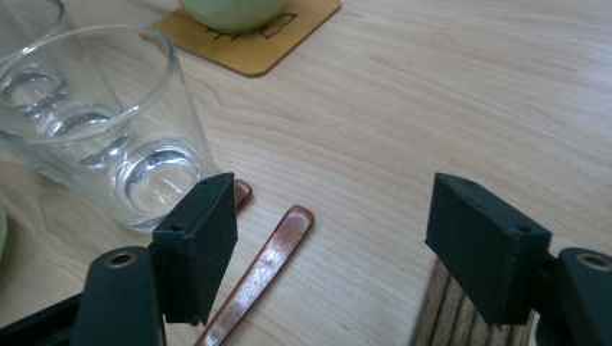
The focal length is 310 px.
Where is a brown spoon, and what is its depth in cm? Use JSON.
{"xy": [296, 222], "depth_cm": 16.7}
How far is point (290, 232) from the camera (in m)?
0.165
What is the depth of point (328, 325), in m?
0.144
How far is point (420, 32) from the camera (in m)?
0.275
